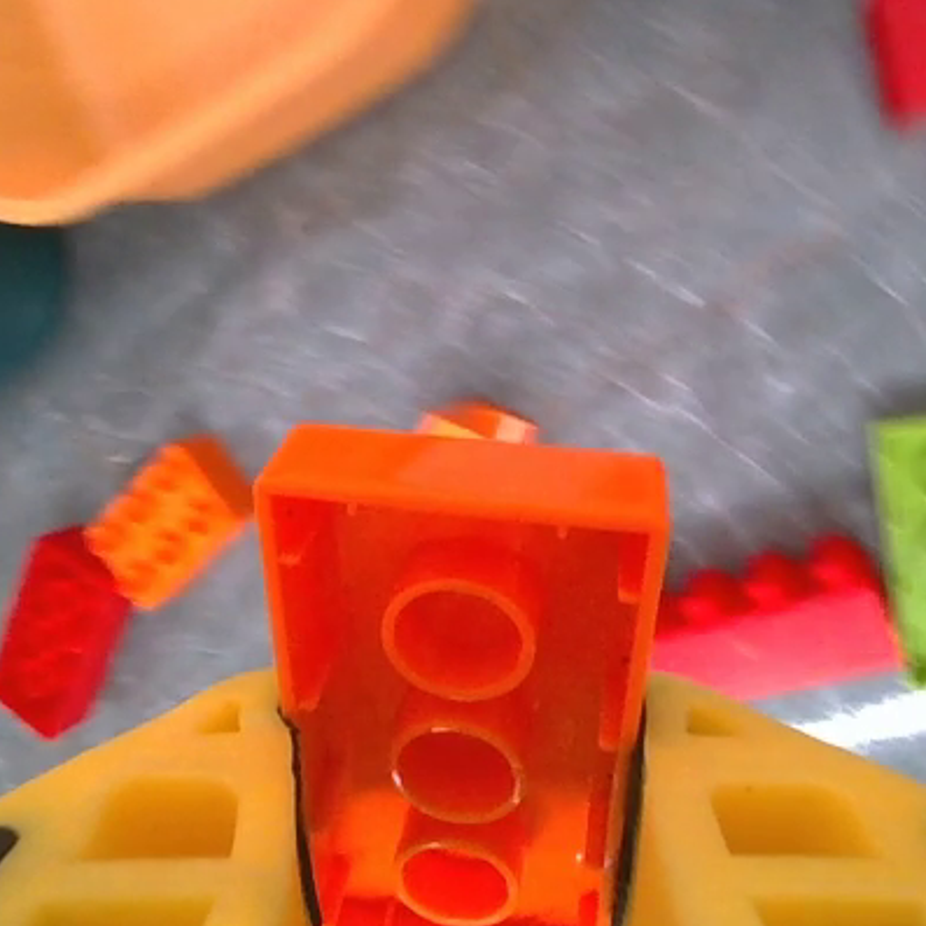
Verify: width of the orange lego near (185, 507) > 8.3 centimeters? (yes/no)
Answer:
no
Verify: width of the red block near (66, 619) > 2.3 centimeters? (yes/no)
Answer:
yes
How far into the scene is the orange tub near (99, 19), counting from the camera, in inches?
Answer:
approx. 11.1 inches
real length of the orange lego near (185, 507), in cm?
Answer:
approx. 5.3 centimeters
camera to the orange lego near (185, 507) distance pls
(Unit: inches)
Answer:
approx. 10.8 inches
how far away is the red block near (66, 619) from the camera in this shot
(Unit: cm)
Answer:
approx. 29.3 centimeters
